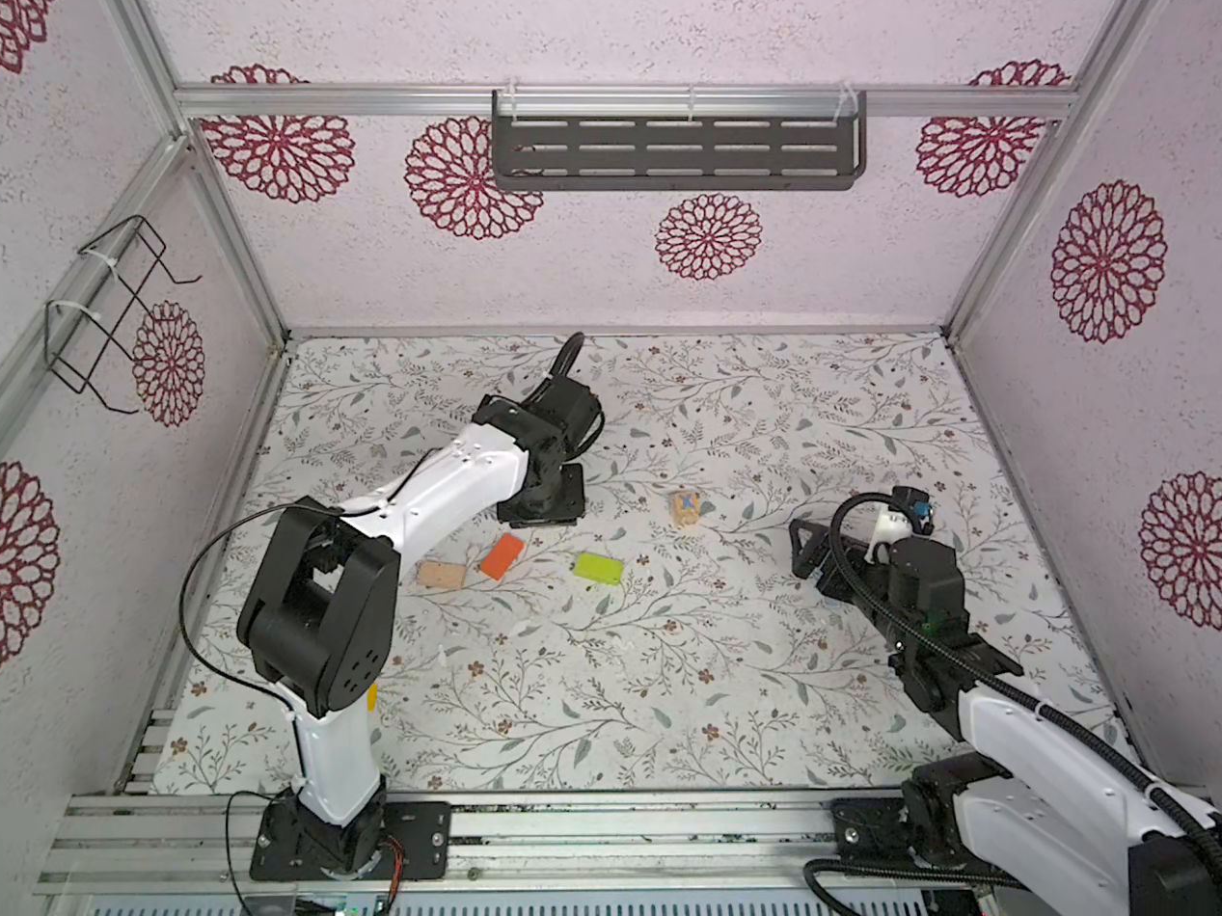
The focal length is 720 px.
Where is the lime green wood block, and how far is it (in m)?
(596, 567), 0.961 m
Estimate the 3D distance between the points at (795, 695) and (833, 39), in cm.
81.5
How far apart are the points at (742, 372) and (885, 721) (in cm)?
55.5
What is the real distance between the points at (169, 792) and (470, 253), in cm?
81.3
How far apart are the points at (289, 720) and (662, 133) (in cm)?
82.4
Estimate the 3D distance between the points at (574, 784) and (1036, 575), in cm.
66.1
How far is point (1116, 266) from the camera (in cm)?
92.6
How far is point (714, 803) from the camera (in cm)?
78.8
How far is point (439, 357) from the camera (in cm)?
121.2
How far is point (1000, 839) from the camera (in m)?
0.597
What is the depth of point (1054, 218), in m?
1.041
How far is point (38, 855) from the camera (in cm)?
74.1
